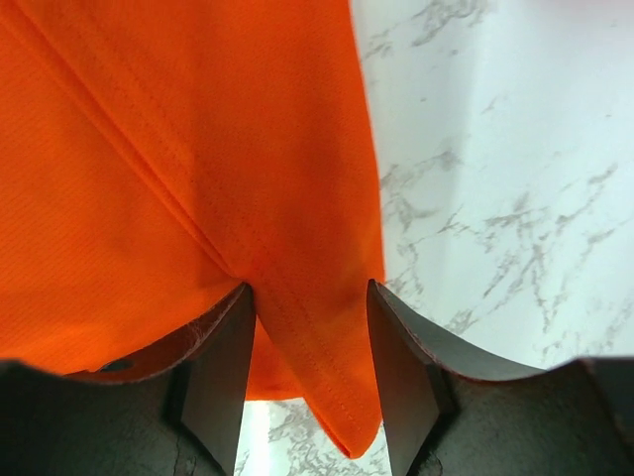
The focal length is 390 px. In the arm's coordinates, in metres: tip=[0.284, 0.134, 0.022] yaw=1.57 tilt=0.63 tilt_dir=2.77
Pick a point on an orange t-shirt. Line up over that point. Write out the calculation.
Orange t-shirt: at (148, 178)
Spot straight below the gripper: (306, 286)
Error right in the image ≈ -0.055 m
Error up in the image ≈ 0.045 m
Image right, in the arm's axes = (cos(yaw), sin(yaw)) = (cos(1.57), sin(1.57)) = (0.001, 1.000)
Image up, in the arm's axes = (-sin(yaw), cos(yaw)) = (-1.000, 0.001)
Move = error right · image right + error up · image up = -0.055 · (0.001, 1.000) + 0.045 · (-1.000, 0.001) = (-0.045, -0.055) m
New position = tip + move = (0.284, 0.134) + (-0.045, -0.055) = (0.239, 0.079) m
Length of the move = √((-0.045)² + (-0.055)²) = 0.071 m
Lined up before the move (within 0.02 m)? 0.071 ≥ 0.02, so no
